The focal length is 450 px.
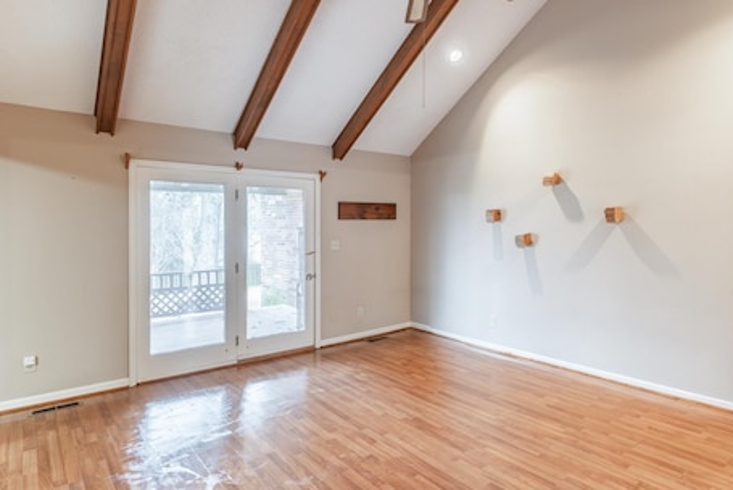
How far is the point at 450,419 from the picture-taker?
350cm

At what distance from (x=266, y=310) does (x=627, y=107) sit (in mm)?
4381

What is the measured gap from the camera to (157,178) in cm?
471

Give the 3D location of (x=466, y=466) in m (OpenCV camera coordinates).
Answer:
(0.65, 1.42, 2.80)

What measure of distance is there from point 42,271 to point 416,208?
4201mm

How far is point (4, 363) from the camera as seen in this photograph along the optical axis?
4.16 m

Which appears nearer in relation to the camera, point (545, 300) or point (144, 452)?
point (144, 452)

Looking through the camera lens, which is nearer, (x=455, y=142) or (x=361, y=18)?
(x=361, y=18)

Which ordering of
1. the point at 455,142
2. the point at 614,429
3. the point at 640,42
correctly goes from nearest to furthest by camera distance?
the point at 614,429 < the point at 640,42 < the point at 455,142

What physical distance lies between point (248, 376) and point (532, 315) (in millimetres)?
3105

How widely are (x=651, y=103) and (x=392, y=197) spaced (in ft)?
11.5

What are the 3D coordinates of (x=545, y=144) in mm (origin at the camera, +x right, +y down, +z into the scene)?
(1958, -1094, 4617)

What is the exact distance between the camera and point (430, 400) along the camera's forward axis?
390 cm

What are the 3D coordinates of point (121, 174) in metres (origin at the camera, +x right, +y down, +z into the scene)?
(-2.25, -0.66, 4.54)

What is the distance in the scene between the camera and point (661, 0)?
3.62 m

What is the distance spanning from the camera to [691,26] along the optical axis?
11.2 feet

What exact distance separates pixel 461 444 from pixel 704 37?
12.4 ft

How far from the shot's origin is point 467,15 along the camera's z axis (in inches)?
176

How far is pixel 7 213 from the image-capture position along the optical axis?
412 centimetres

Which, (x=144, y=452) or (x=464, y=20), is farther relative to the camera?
(x=464, y=20)

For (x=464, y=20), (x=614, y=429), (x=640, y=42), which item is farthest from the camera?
(x=464, y=20)

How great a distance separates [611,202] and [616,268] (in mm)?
637

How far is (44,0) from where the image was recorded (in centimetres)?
349
